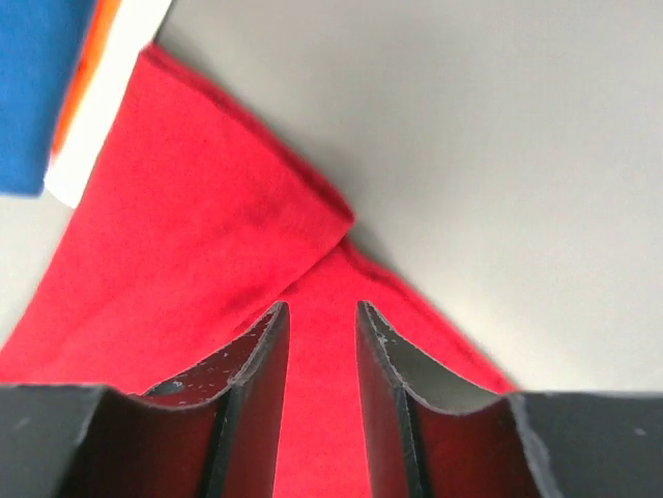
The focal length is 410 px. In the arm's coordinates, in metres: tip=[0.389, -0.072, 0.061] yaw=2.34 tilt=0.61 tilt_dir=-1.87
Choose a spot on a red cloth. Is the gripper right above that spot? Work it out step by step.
Red cloth: at (201, 223)
Spot straight below the gripper: (352, 265)
Gap right in the image: about -0.075 m
Gap up in the image: about 0.014 m
Image right, in the arm's axes = (cos(yaw), sin(yaw)) = (cos(2.34), sin(2.34)) = (-0.696, 0.718)
Image up, in the arm's axes = (-sin(yaw), cos(yaw)) = (-0.718, -0.696)
Move = gap right * image right + gap up * image up = -0.075 * (-0.696, 0.718) + 0.014 * (-0.718, -0.696) = (0.042, -0.064) m
Target = tip + move = (0.389, -0.072) + (0.042, -0.064) = (0.431, -0.136) m
Distance to move = sqrt(0.042^2 + (-0.064)^2) = 0.077 m
Lined up (within 0.02 m)? 0.077 >= 0.02, so no
